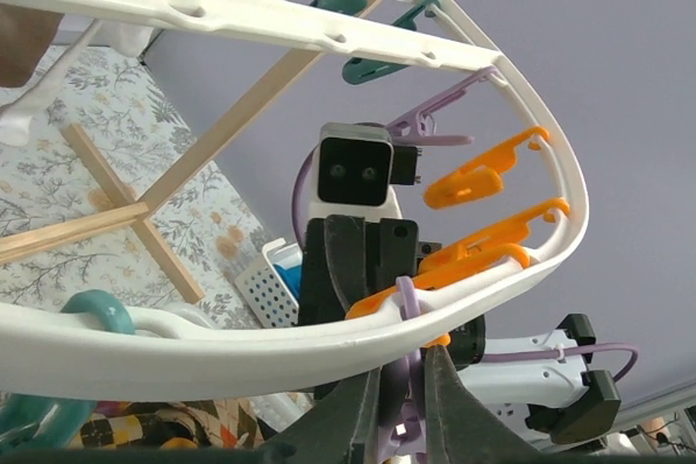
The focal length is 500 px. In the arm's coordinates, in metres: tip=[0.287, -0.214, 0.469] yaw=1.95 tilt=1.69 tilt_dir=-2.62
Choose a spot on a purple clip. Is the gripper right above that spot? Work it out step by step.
Purple clip: at (409, 306)
Going straight down, the gripper lands at: (404, 348)
Error right in the picture ≈ -0.017 m
Error up in the picture ≈ -0.007 m, ignoring height (the point only appears above the landing spot because of the viewpoint)
Picture right, in the arm's axes = (cos(yaw), sin(yaw)) = (cos(1.95), sin(1.95)) = (-0.370, 0.929)
Picture up, in the arm's axes = (-sin(yaw), cos(yaw)) = (-0.929, -0.370)
Move = error right · picture right + error up · picture up = -0.017 · (-0.370, 0.929) + (-0.007) · (-0.929, -0.370) = (0.013, -0.013) m
New position = tip + move = (0.287, -0.214) + (0.013, -0.013) = (0.300, -0.227) m
Length of the move = √(0.013² + (-0.013)²) = 0.018 m
Lined up (within 0.02 m)? 0.018 < 0.02, so yes
